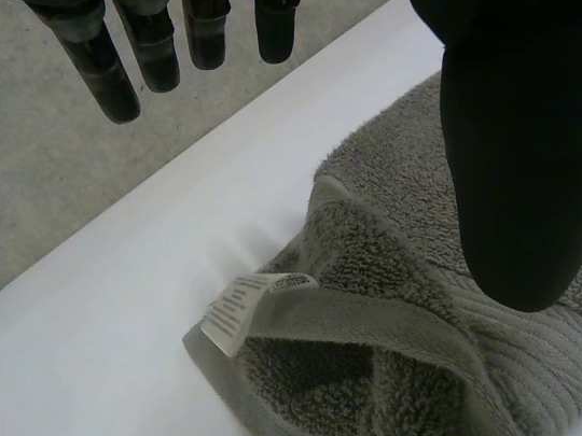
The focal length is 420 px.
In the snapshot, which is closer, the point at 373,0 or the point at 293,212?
the point at 293,212

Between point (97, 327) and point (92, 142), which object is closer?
point (97, 327)

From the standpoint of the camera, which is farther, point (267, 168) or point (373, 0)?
point (373, 0)

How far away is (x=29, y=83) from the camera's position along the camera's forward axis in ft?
1.670

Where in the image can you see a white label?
[254, 299]

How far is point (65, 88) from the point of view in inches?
20.72

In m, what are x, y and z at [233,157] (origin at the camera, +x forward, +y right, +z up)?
(0.520, -0.070, 0.074)

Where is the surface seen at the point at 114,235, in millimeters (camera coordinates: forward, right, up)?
(516, -215, -21)

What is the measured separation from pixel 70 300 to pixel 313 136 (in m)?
0.312

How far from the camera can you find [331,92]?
526mm

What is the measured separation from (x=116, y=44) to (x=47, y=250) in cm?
28.8

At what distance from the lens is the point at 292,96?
22.48 inches

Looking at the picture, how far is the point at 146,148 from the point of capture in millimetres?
586

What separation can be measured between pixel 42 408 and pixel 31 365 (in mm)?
67

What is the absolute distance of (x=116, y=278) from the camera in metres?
0.436

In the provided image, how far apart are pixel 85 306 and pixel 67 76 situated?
0.291 m

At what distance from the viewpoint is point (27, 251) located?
1.844ft

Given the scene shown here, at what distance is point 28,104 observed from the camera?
0.515 m
